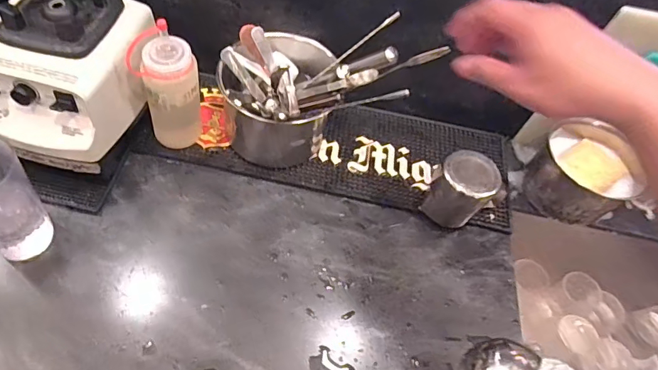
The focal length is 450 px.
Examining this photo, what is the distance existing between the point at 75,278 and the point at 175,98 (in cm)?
26.3

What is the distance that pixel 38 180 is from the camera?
572 millimetres

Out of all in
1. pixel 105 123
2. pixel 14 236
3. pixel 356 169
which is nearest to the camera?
pixel 14 236

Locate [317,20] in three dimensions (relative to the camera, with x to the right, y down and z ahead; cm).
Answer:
(-1.8, -23.0, 61.7)

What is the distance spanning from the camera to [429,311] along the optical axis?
612mm

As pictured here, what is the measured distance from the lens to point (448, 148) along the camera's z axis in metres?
0.762

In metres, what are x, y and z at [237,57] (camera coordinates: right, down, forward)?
(-0.132, -0.183, 0.622)

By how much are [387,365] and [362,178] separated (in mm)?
262

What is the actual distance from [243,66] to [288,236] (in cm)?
25.1

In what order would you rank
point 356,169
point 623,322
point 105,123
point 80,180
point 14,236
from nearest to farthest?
1. point 14,236
2. point 105,123
3. point 80,180
4. point 356,169
5. point 623,322

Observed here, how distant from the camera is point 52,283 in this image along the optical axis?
0.527 metres

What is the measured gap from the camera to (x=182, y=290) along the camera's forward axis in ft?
1.822

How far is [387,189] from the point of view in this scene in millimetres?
690

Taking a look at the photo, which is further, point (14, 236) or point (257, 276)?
point (257, 276)

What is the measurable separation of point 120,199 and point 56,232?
92 millimetres

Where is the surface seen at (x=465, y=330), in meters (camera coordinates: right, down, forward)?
(0.168, 0.182, 0.604)

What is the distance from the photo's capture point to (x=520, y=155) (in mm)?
787

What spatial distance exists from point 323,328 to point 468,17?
1.262 feet

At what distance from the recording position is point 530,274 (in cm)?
86.1

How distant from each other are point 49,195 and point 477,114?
2.150 ft

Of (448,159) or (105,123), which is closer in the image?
(105,123)

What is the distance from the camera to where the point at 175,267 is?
567mm

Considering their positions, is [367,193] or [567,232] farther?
[567,232]
